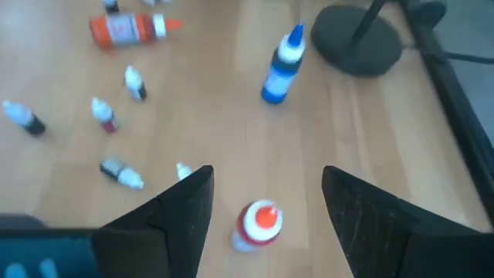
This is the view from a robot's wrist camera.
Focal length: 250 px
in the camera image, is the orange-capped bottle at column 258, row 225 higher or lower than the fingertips Lower
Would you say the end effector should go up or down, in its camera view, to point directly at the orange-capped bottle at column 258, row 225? Down
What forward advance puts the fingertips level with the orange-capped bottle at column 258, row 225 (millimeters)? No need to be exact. Roughly 45mm
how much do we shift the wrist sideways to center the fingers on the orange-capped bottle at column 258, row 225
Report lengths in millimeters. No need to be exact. Left by 3mm
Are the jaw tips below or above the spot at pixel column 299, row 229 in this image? Above
